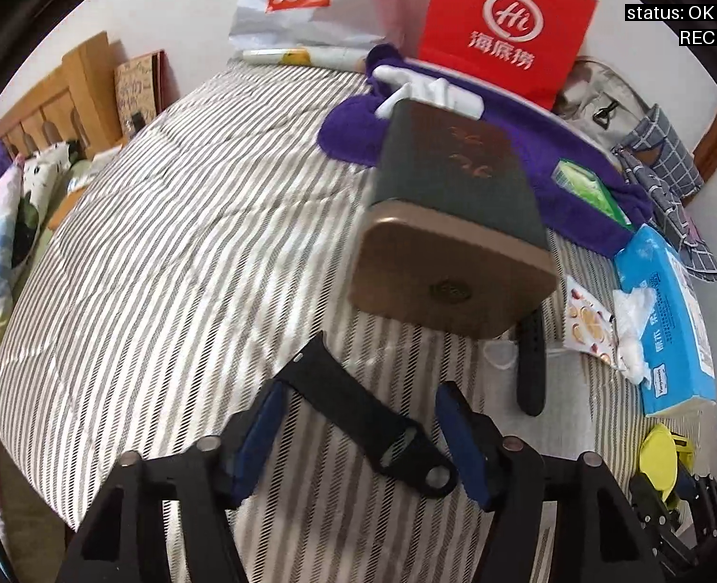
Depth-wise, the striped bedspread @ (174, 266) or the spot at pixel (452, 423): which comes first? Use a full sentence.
In the depth comparison of the striped bedspread @ (174, 266) and the spot at pixel (452, 423), the closer one is the spot at pixel (452, 423).
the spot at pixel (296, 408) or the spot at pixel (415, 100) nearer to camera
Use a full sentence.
Between the spot at pixel (415, 100) and the spot at pixel (296, 408), the nearer to the camera turns out to be the spot at pixel (296, 408).
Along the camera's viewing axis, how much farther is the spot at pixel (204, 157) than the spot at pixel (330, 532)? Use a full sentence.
In this image, the spot at pixel (204, 157) is behind the spot at pixel (330, 532) by roughly 4.1 inches.
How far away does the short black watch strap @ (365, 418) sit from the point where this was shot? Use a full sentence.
The camera sees the short black watch strap @ (365, 418) at a depth of 4.6 inches.
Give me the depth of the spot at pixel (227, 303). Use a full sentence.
The depth of the spot at pixel (227, 303) is 5.4 inches.
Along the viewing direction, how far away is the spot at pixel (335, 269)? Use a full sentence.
The camera is separated from the spot at pixel (335, 269) by 6.1 inches.
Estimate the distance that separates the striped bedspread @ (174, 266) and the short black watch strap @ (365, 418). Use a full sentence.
Taking depth into account, the striped bedspread @ (174, 266) and the short black watch strap @ (365, 418) are 5.1 inches apart.
